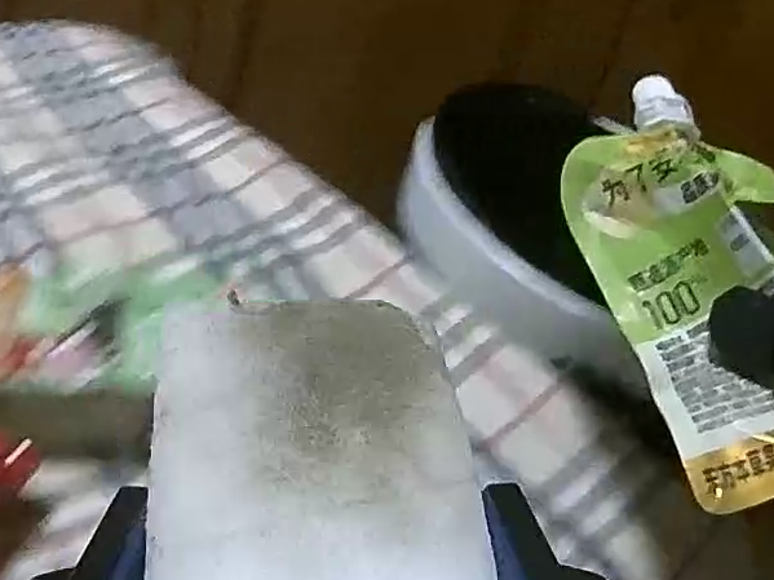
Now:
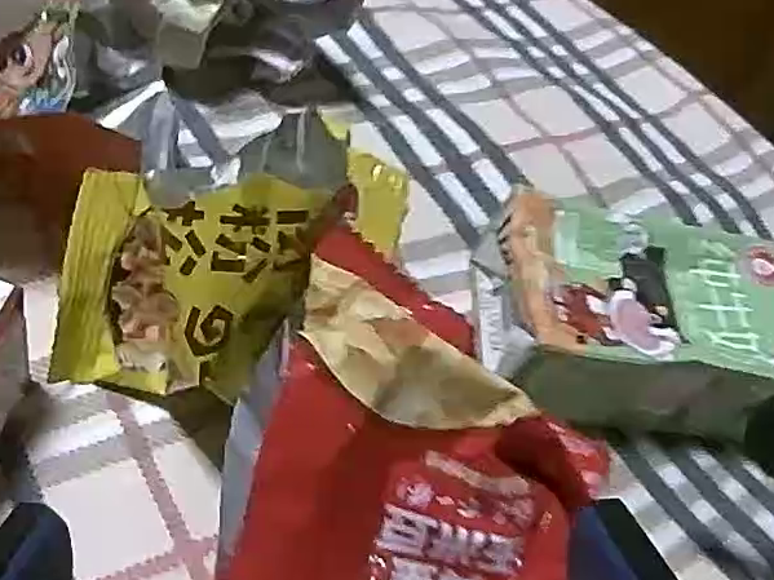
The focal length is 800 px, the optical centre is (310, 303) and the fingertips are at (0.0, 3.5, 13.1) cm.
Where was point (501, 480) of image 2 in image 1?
out of view
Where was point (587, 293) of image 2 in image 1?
[35, 344]
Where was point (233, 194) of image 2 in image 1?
out of view
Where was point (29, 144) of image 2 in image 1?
out of view
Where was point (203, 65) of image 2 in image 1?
out of view
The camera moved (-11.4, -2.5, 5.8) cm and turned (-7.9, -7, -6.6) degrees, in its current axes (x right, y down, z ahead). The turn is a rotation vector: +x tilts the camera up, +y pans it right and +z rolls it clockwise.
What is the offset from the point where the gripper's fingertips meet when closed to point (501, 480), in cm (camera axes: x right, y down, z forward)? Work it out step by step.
Same point in image 1: out of view, so can't triangulate
Depth ≈ 12.8 cm
Right of the camera ≈ 3.2 cm
Down from the camera ≈ 3.0 cm
Offset = (right, down, depth) − fingertips = (3.2, 3.0, 12.8) − (0.0, 3.5, 13.1) = (3.2, -0.5, -0.3) cm
If I closed now, would that point be between the fingertips? maybe
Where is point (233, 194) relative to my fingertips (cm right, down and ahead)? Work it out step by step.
Same point in image 1: out of view, so can't triangulate
Depth ≈ 13.3 cm
Right of the camera = (x − centre x) × depth ÷ focal length = (233 − 310) × 13.3 ÷ 800 = -1.3 cm
Down from the camera = (y − centre y) × depth ÷ focal length = (194 − 303) × 13.3 ÷ 800 = -1.8 cm
Offset = (right, down, depth) − fingertips = (-1.3, -1.8, 13.3) − (0.0, 3.5, 13.1) = (-1.3, -5.3, 0.2) cm
If I closed now, would that point be between the fingertips? no
